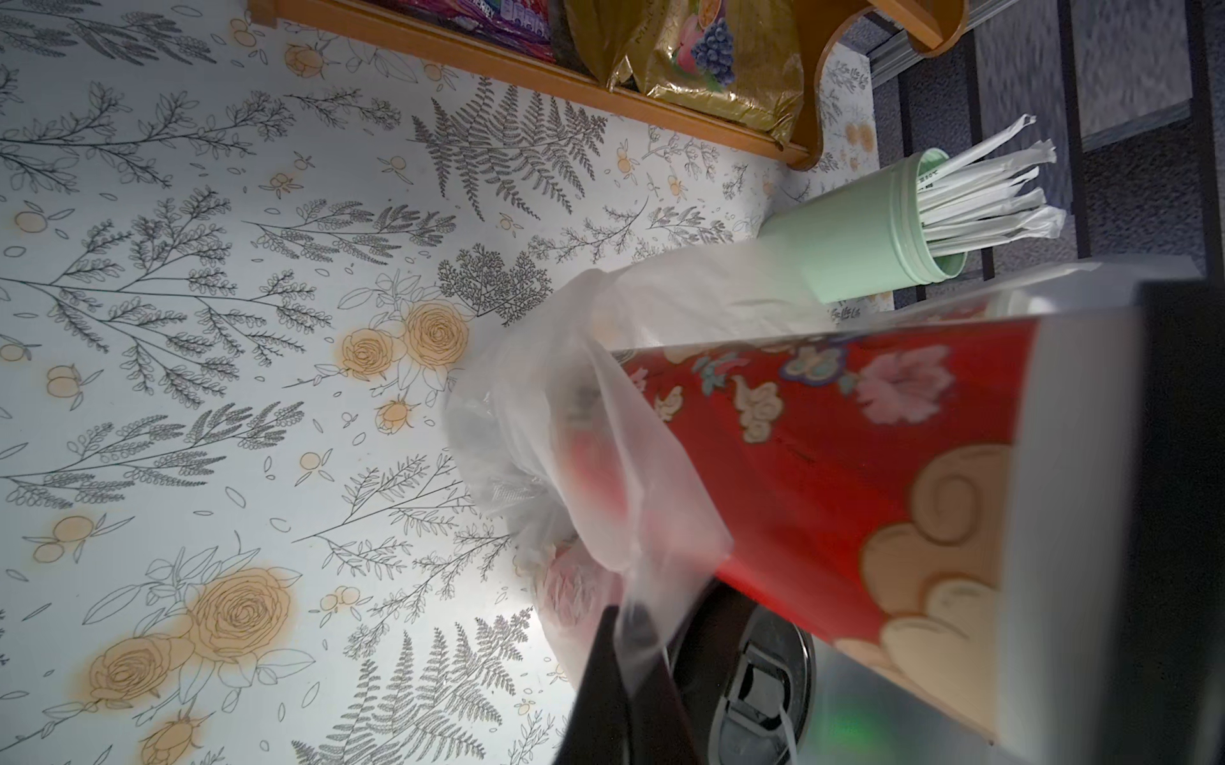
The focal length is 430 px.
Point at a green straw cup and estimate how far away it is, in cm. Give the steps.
Pixel: (852, 240)
Edges: (847, 184), (893, 289)
Size in the image = √((893 − 847)² + (289 − 184)²) = 115 px
True size ≈ 10.0 cm
Depth = focal length × true size / size in the image = 430 × 10.0 / 115 = 37.4 cm
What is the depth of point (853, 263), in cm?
38.4
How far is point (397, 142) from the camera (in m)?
0.274
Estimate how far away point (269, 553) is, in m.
0.231
